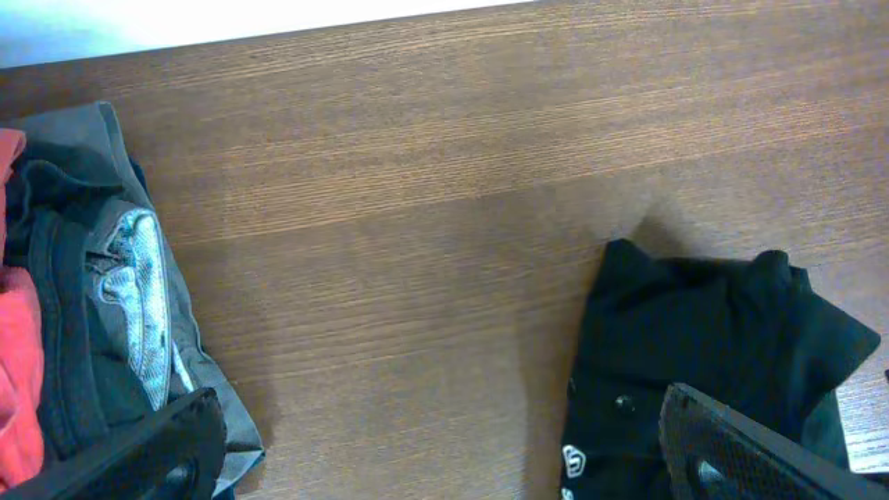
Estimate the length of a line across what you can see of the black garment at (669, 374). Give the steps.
True size ≈ 17.1 cm
Endpoints: (573, 368), (835, 386)
Size in the image = √((835 − 573)² + (386 − 368)²) = 263 px
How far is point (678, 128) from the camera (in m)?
0.36
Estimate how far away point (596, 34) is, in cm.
36.4
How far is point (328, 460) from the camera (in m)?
0.32
